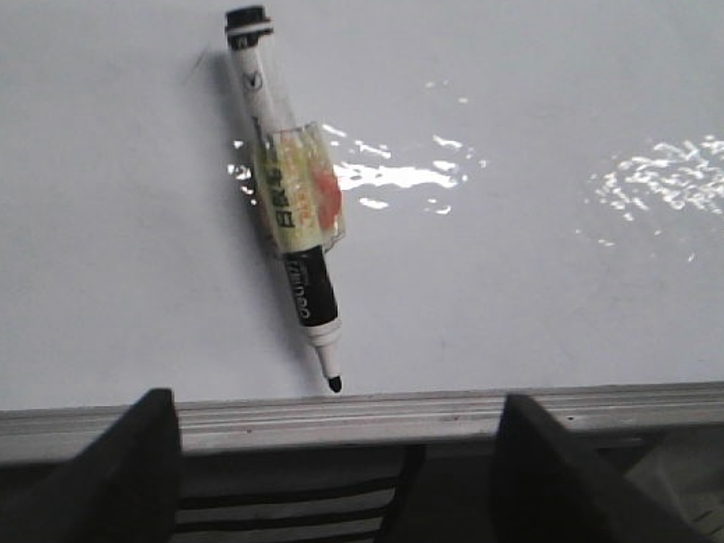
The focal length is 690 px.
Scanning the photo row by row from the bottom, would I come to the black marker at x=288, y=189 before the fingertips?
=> no
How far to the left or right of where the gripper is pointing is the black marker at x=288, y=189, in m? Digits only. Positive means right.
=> -0.016
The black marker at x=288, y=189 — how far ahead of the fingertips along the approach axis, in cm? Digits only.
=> 11.8
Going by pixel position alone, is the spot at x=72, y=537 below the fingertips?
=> yes
